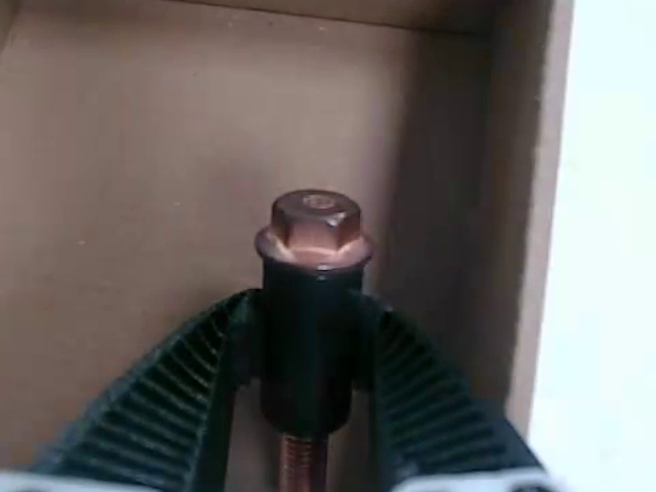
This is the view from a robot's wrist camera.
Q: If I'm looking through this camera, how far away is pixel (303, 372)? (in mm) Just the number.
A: 124
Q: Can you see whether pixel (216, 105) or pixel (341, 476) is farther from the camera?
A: pixel (216, 105)
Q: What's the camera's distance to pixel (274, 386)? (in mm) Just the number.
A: 128
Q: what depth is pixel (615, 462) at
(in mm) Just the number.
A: 149
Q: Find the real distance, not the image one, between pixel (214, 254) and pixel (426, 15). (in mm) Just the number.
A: 89
